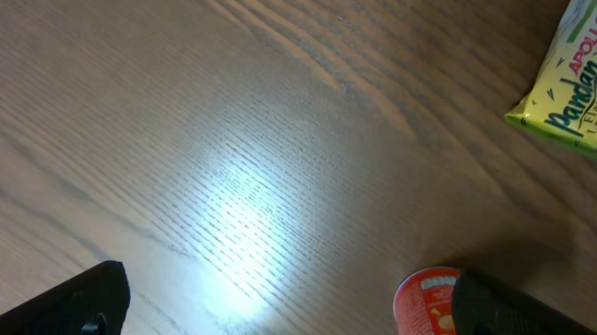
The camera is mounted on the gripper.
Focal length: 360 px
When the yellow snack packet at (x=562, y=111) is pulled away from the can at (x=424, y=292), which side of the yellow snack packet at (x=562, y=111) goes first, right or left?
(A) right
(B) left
(A)
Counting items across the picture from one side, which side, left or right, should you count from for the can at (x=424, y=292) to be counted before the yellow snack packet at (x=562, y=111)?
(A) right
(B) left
(B)
